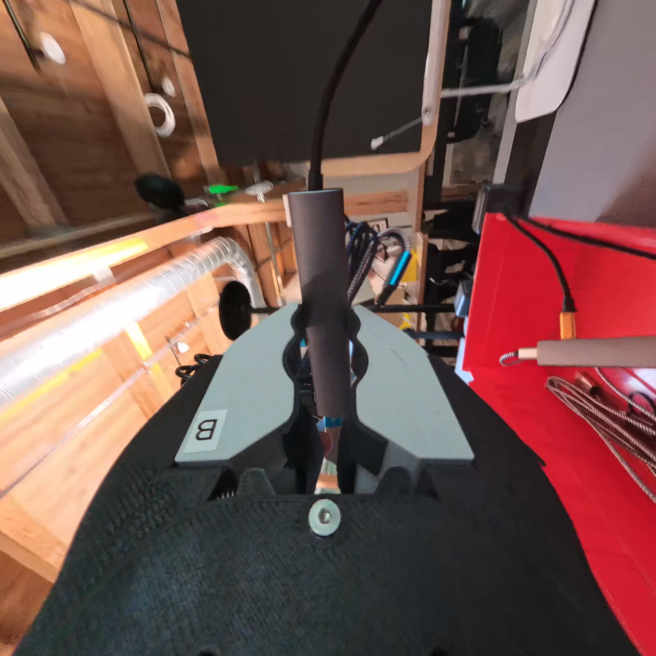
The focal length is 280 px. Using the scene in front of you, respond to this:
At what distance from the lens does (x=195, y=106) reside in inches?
138.86

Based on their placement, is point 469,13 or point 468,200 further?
point 469,13

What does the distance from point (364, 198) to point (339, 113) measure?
2325 millimetres

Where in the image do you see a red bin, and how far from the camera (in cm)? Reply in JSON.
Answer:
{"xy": [532, 284], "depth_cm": 32.6}

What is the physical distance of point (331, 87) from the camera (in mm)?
107

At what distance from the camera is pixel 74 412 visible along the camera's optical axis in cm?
228.5

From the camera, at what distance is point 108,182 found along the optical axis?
2.56m

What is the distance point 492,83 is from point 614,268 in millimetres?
1675

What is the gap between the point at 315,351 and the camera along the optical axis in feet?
0.44

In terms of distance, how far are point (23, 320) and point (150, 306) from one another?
0.66m

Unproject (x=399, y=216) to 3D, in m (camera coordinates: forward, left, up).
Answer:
(3.175, -0.826, 1.283)

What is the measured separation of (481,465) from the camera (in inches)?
2.41

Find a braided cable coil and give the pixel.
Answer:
(603,419)

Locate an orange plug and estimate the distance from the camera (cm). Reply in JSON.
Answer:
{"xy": [567, 325], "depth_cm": 21.8}

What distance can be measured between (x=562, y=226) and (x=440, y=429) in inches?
7.63

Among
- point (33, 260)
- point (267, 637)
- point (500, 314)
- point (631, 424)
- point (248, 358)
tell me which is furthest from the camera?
point (33, 260)

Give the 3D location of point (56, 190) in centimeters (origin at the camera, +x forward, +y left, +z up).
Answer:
(216.5, 213.3, 107.9)

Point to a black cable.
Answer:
[330, 89]

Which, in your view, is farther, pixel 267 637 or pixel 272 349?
pixel 272 349

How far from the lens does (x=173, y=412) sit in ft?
0.24

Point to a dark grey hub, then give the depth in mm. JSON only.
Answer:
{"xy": [319, 248], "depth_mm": 112}

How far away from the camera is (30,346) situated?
4.578 ft
